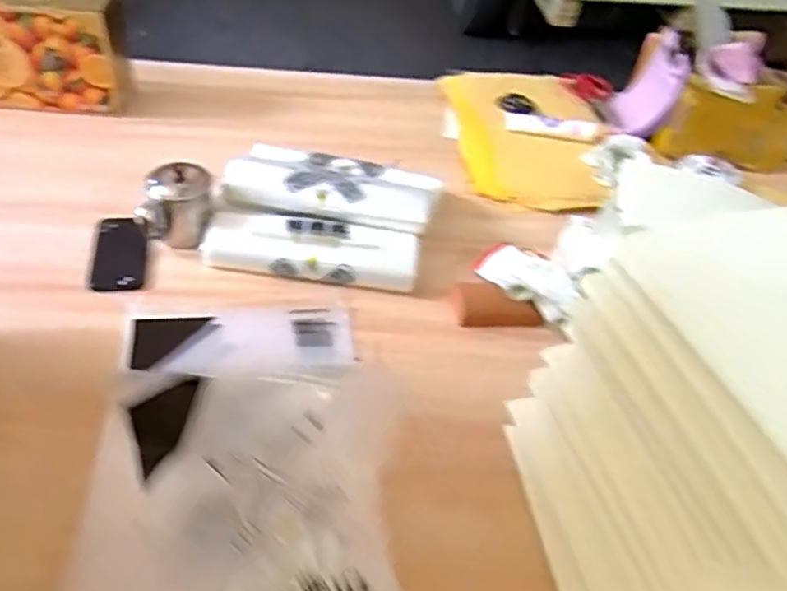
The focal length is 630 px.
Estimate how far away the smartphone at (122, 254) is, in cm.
87.4
